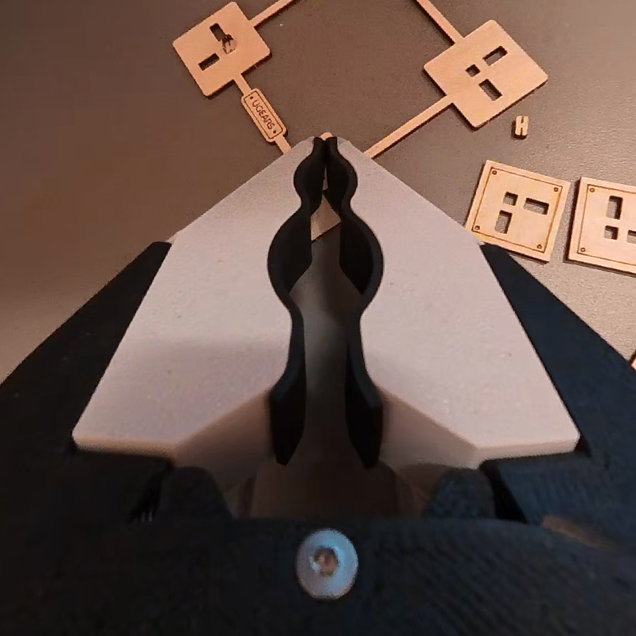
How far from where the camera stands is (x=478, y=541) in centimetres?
5.8

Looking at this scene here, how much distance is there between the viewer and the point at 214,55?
6.32 inches

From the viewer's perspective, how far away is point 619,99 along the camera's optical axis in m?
0.136

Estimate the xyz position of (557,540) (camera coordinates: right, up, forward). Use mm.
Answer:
(23, -20, 58)

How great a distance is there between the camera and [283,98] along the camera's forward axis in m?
0.156

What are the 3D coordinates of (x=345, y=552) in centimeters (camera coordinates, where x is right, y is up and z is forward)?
(0.3, -2.1, 5.8)

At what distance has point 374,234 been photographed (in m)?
0.096

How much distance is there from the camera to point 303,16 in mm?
156

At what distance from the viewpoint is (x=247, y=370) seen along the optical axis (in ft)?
0.250

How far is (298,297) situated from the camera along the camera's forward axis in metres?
0.152

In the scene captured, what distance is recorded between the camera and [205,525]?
0.193ft

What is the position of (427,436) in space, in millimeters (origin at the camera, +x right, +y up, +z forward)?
(14, -13, 72)

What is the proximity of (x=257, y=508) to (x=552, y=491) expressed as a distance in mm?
98
